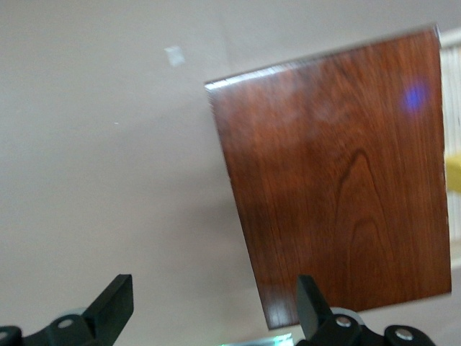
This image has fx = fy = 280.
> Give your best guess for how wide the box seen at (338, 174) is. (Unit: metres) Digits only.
0.252
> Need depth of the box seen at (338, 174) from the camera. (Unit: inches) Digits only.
13.1
